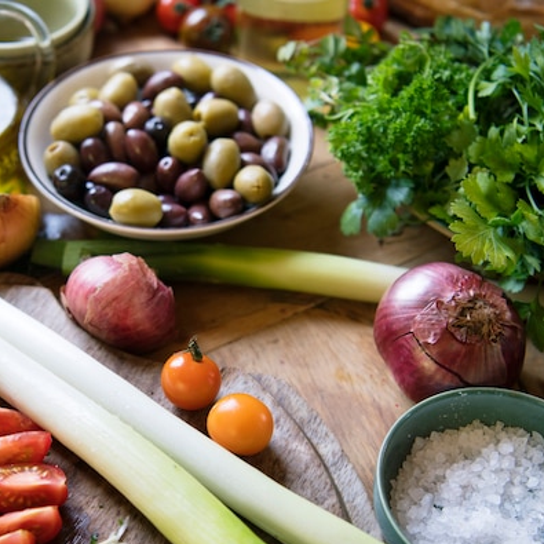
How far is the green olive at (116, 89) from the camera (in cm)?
57.9
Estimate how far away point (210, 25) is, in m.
0.706
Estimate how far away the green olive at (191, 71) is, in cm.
59.1
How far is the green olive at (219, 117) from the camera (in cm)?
56.9
